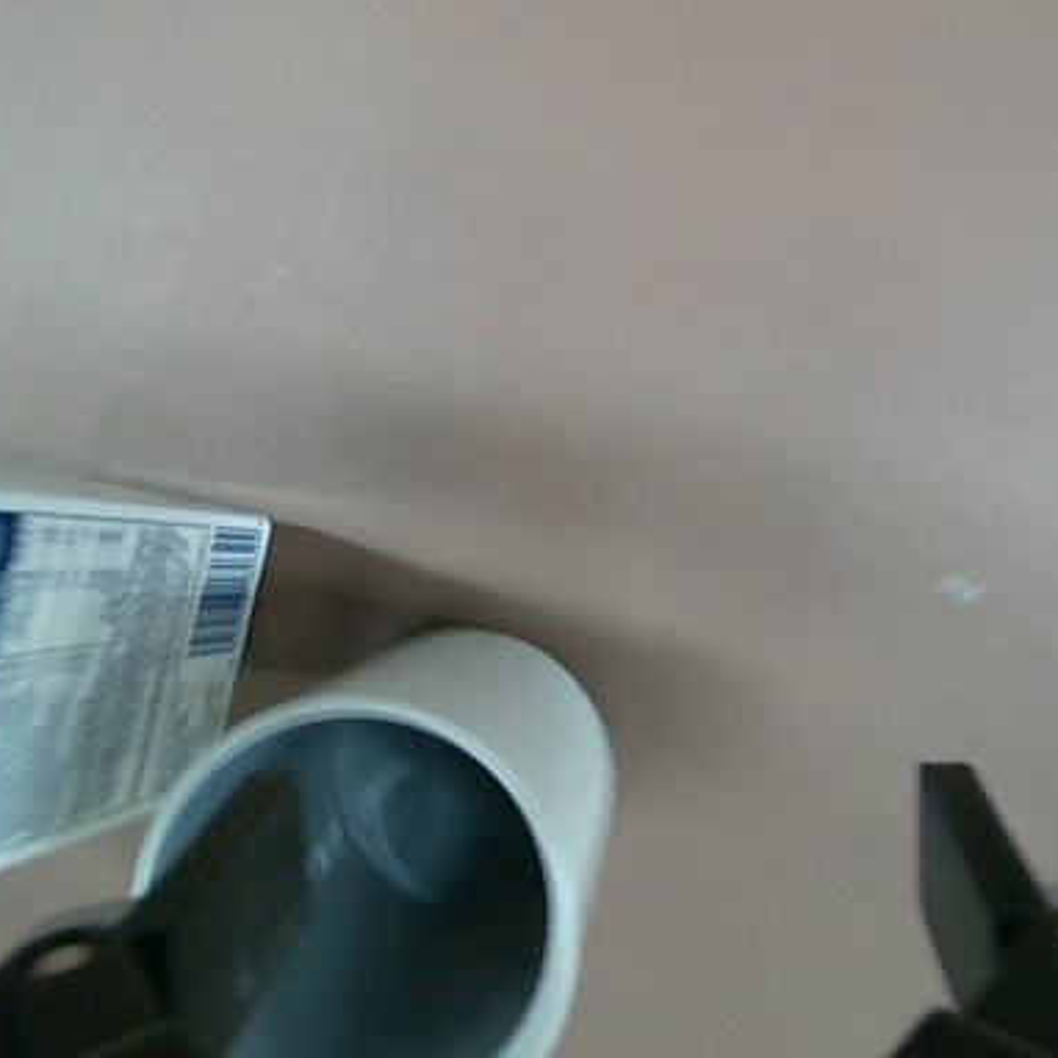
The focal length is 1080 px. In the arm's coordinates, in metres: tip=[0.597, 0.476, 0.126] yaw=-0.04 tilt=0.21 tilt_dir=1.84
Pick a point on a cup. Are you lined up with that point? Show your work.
Cup: at (416, 854)
Spot straight below the gripper: (667, 659)
Error right in the picture ≈ -0.062 m
Error up in the picture ≈ -0.045 m
Picture right, in the arm's axes = (cos(yaw), sin(yaw)) = (cos(-0.04), sin(-0.04)) = (0.999, -0.040)
Picture up, in the arm's axes = (-sin(yaw), cos(yaw)) = (0.040, 0.999)
Move = error right × picture right + error up × picture up = -0.062 × (0.999, -0.040) + (-0.045) × (0.040, 0.999) = (-0.064, -0.042) m
Target = tip + move = (0.597, 0.476) + (-0.064, -0.042) = (0.533, 0.434) m
Distance to move = √((-0.064)² + (-0.042)²) = 0.077 m
Lined up (within 0.02 m)? 0.077 ≥ 0.02, so no
